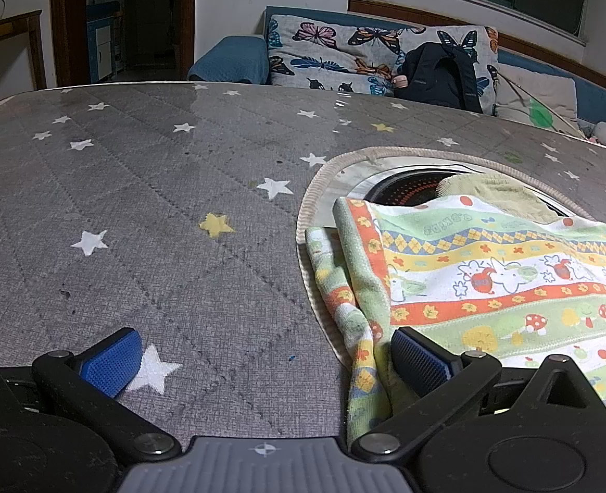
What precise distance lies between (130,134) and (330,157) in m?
0.18

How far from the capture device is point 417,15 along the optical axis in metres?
1.84

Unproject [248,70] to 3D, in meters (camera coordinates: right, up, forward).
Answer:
(-0.168, 0.573, 1.181)

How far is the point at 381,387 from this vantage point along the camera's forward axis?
140 millimetres

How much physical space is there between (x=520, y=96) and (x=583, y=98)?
592 mm

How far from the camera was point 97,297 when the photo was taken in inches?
6.57

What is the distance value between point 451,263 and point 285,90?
35.9 cm

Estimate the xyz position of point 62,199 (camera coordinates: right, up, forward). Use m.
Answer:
(-0.161, 0.032, 0.228)

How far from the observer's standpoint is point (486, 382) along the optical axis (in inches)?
3.39

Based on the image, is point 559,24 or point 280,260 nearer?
point 280,260

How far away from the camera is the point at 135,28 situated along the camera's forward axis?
9.737 feet

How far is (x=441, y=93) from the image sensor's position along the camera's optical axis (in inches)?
54.55

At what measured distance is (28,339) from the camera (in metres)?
0.14

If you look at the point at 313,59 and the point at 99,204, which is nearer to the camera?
the point at 99,204

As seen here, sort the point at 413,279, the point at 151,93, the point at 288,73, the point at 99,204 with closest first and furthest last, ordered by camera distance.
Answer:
the point at 413,279, the point at 99,204, the point at 151,93, the point at 288,73

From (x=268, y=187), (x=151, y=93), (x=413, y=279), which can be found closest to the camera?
(x=413, y=279)

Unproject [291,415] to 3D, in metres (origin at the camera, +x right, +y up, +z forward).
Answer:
(-0.003, -0.062, 0.135)

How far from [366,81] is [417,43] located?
329 mm

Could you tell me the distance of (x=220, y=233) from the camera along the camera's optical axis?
218 millimetres

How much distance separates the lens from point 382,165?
31.9cm

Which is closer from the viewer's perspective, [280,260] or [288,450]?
[288,450]

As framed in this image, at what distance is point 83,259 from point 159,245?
0.141 ft

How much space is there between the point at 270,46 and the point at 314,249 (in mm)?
1645
